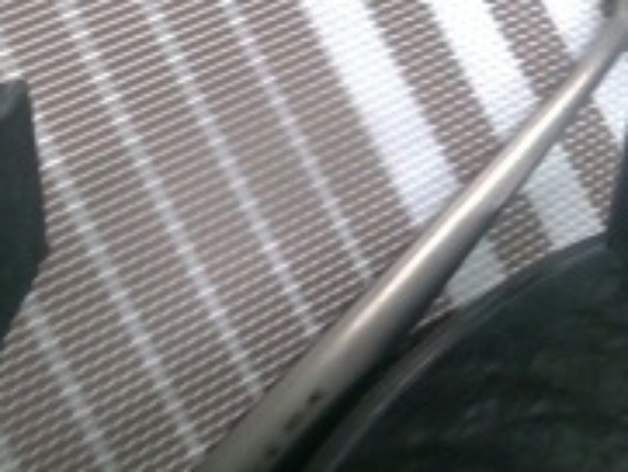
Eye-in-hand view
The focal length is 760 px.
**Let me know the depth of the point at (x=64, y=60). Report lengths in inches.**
4.7 inches

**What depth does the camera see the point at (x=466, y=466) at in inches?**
4.3 inches

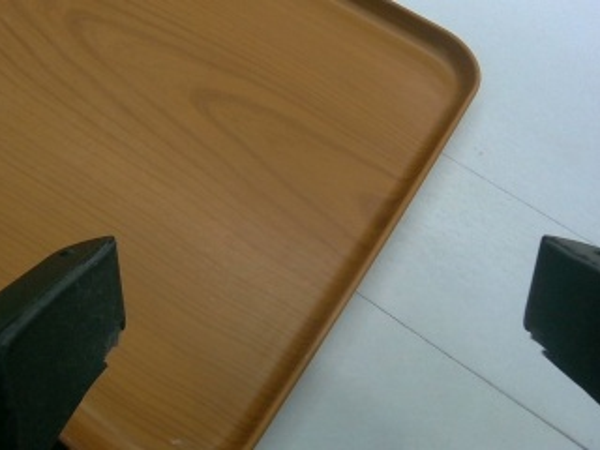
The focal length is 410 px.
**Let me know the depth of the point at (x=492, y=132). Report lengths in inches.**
8.6 inches

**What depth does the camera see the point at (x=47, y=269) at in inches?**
2.8 inches

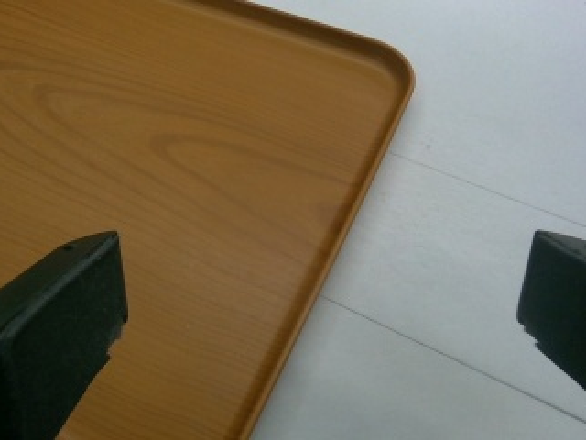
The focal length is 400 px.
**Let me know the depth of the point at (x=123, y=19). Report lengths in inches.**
10.3 inches

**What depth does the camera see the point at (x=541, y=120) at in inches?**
9.0 inches

